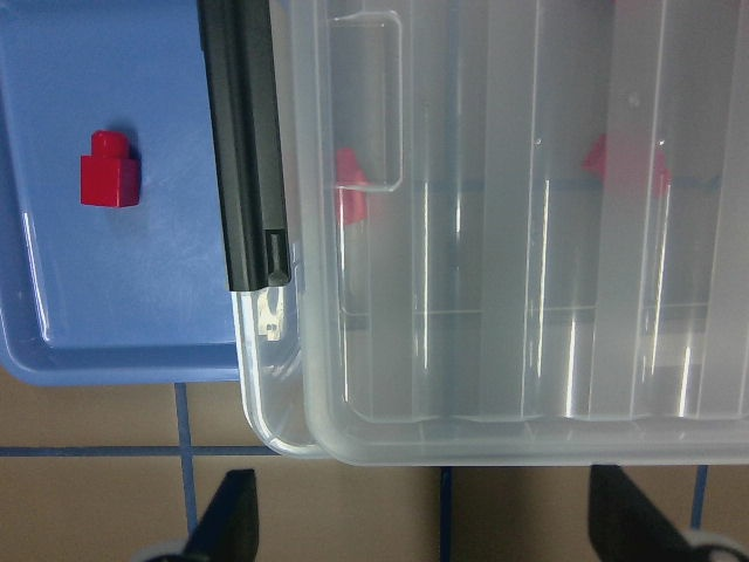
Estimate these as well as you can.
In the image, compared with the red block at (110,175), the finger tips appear lower.
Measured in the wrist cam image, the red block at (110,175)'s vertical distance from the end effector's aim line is 0.111 m up.
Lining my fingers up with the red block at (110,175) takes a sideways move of 0.221 m left.
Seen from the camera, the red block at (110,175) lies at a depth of 0.420 m.
